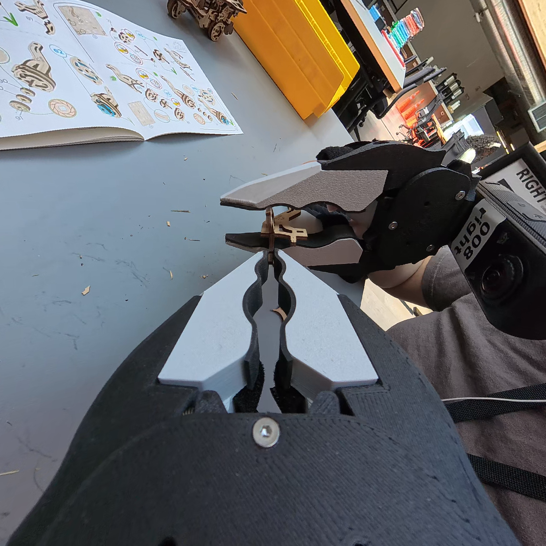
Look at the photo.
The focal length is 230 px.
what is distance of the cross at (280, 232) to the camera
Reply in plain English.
From the viewpoint of this photo, the cross at (280, 232) is 5.8 inches away.

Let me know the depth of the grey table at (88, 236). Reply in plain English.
The depth of the grey table at (88, 236) is 6.4 inches.

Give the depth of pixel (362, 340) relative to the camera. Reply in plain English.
The camera sees pixel (362, 340) at a depth of 3.0 inches.

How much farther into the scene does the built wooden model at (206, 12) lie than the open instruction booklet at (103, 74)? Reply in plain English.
The depth gap between the open instruction booklet at (103, 74) and the farther built wooden model at (206, 12) is 4.2 inches.

